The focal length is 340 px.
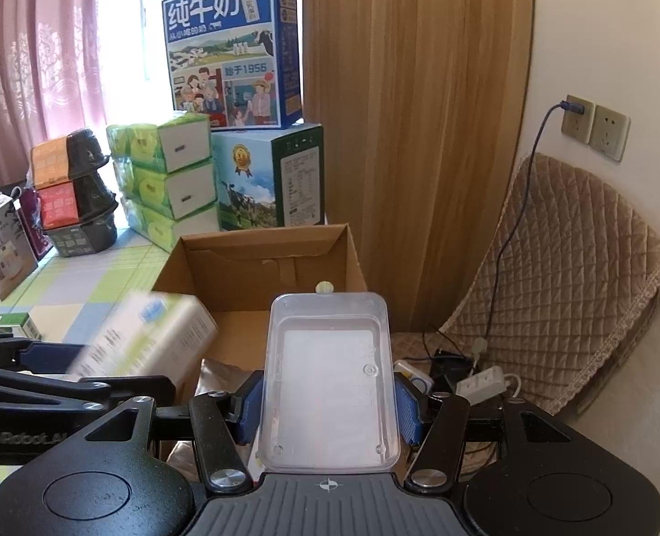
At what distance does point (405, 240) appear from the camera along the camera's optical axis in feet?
2.72

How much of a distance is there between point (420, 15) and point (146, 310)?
2.261 feet

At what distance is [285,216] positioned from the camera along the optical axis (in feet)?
1.88

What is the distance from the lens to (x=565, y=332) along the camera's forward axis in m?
0.49

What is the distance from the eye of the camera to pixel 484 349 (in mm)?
739

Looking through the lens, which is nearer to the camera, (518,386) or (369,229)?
(518,386)

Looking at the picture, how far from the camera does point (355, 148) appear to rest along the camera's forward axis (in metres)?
0.68

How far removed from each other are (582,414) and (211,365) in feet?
2.24

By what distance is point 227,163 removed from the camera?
1.852 feet

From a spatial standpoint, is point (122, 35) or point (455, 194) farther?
point (122, 35)

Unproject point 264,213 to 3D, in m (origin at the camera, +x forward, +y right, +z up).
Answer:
(0.569, -0.109, 0.093)

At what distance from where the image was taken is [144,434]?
0.208 feet

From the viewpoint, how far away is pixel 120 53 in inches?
43.61

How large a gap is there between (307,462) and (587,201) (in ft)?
1.98

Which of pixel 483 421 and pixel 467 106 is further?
pixel 467 106

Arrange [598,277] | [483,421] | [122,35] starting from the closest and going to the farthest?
[483,421] < [598,277] < [122,35]

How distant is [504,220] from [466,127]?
0.22 m

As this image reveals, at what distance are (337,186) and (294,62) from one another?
29.0 cm

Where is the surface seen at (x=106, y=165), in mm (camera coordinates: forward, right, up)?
(586, -463, 224)

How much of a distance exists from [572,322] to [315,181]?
20.45 inches

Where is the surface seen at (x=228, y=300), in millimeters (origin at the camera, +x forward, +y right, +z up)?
(461, -140, -43)

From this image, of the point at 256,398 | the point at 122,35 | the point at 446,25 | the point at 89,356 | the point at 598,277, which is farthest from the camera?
the point at 122,35

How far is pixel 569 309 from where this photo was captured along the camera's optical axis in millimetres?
493
